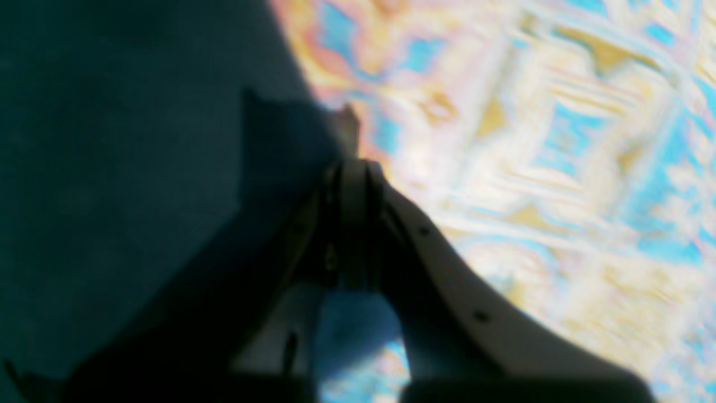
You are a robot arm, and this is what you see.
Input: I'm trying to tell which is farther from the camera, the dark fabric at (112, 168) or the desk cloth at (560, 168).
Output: The desk cloth lies farther out.
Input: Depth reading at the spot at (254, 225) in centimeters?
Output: About 11 centimetres from the camera.
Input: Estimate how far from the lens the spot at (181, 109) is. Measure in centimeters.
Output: 11 centimetres, roughly.
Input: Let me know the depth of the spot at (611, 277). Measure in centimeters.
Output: The depth is 15 centimetres.
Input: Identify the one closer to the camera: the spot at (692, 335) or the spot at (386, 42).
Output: It looks like the spot at (386, 42) is nearer.
